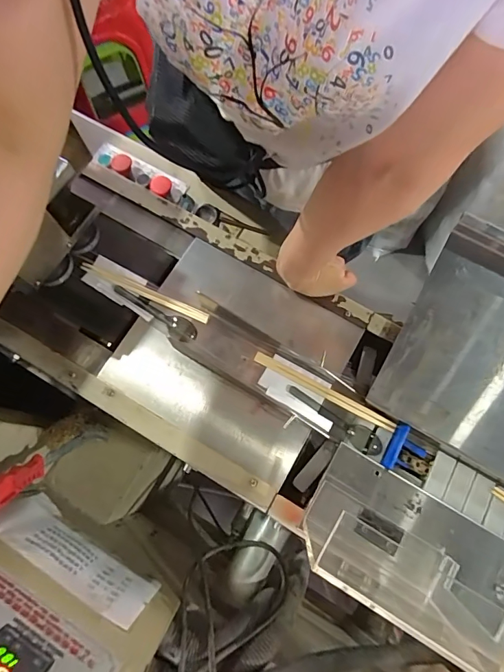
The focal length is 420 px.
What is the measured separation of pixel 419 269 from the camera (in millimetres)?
1458

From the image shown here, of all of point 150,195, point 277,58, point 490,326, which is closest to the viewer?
point 277,58

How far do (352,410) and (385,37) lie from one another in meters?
0.399

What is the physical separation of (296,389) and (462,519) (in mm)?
238

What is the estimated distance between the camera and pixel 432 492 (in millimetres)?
491

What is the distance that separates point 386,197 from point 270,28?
15.7 centimetres

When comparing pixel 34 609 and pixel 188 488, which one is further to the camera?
pixel 188 488

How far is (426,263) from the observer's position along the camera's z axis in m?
1.444

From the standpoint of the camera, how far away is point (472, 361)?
53.6 cm

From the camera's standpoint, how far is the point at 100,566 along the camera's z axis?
0.496 metres

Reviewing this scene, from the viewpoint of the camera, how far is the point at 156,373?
540mm

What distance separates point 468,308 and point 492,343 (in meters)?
0.055

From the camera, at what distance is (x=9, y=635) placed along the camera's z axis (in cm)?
31.3

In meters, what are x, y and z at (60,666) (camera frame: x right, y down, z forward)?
(-0.149, 0.256, 0.323)

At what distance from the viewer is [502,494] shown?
19.61 inches

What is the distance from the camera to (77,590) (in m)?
0.428

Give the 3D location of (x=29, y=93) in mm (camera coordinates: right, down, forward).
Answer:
(-150, -164, 282)

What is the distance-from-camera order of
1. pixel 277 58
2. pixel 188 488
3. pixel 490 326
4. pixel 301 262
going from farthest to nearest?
pixel 188 488, pixel 490 326, pixel 301 262, pixel 277 58

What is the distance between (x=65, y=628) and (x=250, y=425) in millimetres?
266

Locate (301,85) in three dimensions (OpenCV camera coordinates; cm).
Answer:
(3.0, -15.5, 25.8)

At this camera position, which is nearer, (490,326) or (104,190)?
(490,326)

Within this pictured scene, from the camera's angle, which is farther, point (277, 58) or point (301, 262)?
point (301, 262)

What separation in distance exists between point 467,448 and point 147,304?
44.3 cm
